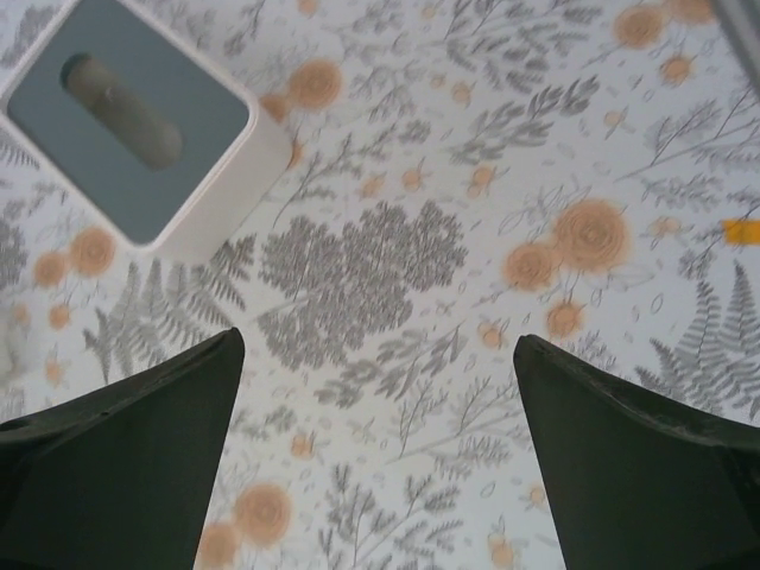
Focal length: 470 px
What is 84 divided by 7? It is 12
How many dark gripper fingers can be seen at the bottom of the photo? Two fingers
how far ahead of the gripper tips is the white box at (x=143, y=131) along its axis Approximately 0.189 m.
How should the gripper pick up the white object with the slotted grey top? Line the fingers up with two opposite sides and close them gently before lifting.
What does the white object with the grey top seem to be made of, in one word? Plastic
